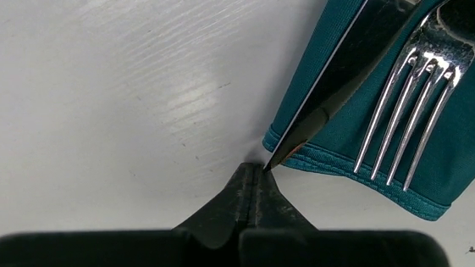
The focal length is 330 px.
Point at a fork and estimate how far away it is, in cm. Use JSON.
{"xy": [439, 52], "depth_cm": 10.9}
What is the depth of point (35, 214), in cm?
16.8
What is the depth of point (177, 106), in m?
0.133
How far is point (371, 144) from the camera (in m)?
0.127
